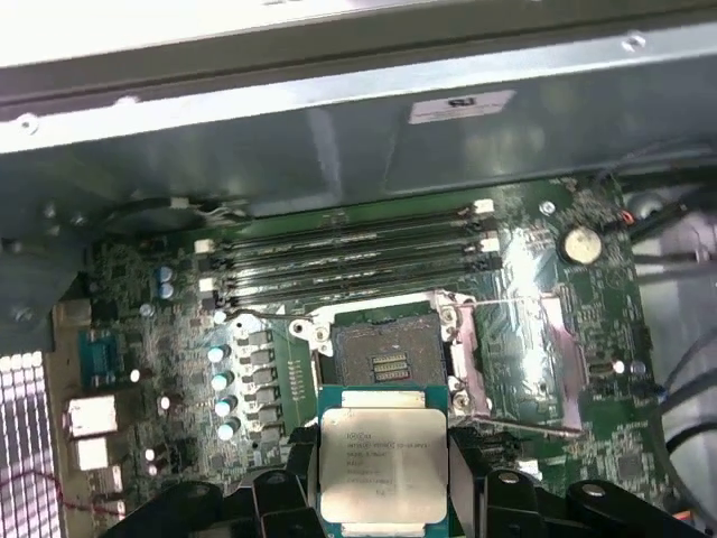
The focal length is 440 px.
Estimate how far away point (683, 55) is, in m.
0.10
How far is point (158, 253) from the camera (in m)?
0.25
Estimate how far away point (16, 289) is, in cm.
16.9
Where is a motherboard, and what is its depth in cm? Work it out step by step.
Location: (496, 294)
Edges: (82, 374), (649, 337)
Size in the image = √((649 - 82)² + (374 - 337)²) = 568 px
Physical size ≈ 30.7 cm
Distance from the camera = focal length × physical size / size in the image = 440 × 30.7 / 568 = 23.8 cm
